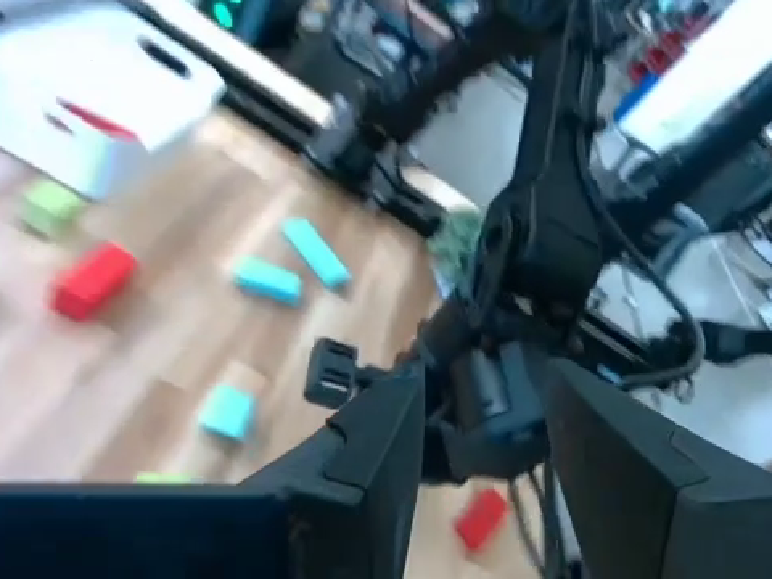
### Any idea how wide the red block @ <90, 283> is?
Something like 3.5 cm.

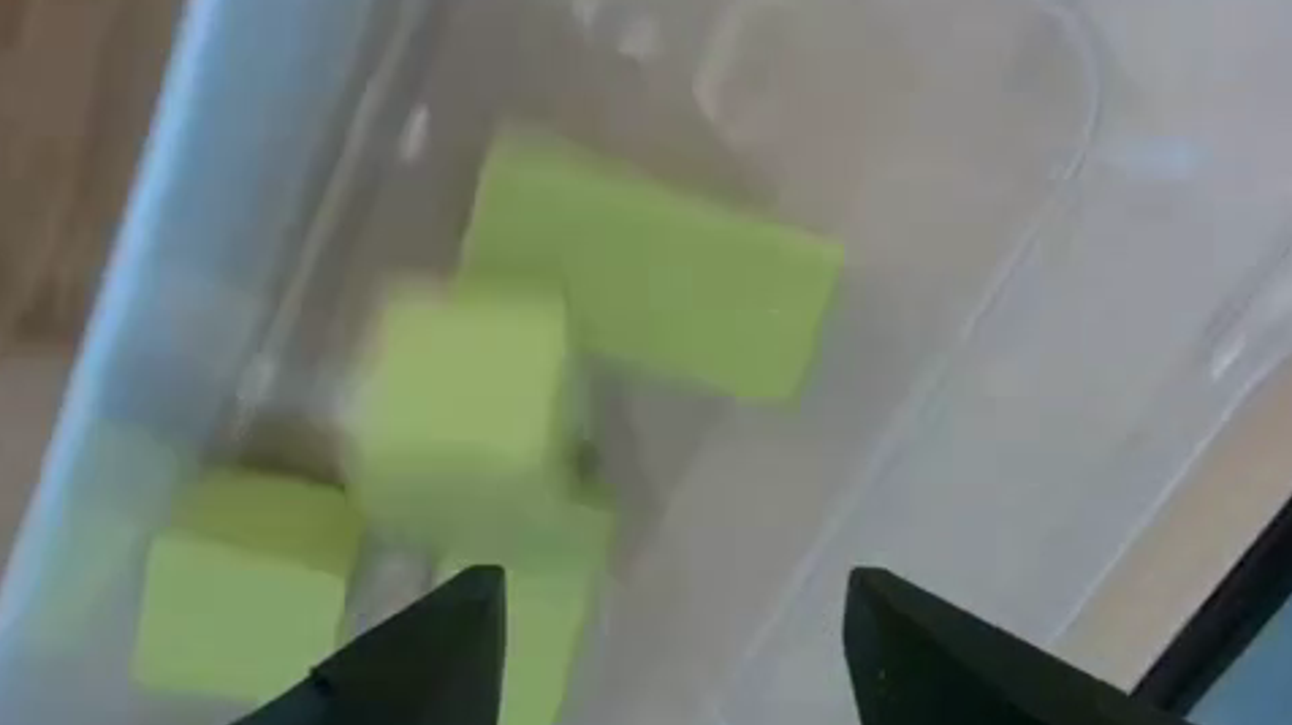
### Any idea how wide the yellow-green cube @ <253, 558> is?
Something like 3.1 cm.

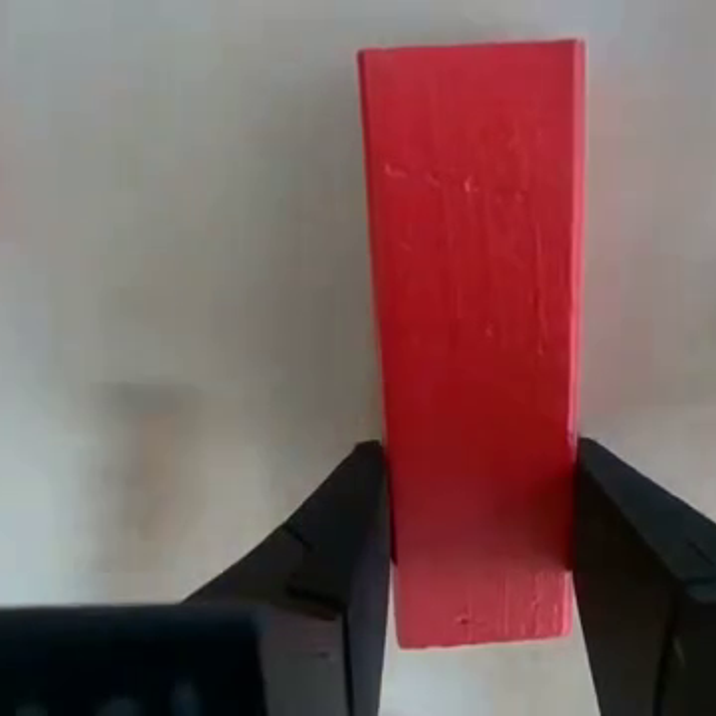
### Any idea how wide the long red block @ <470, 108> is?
Something like 2.6 cm.

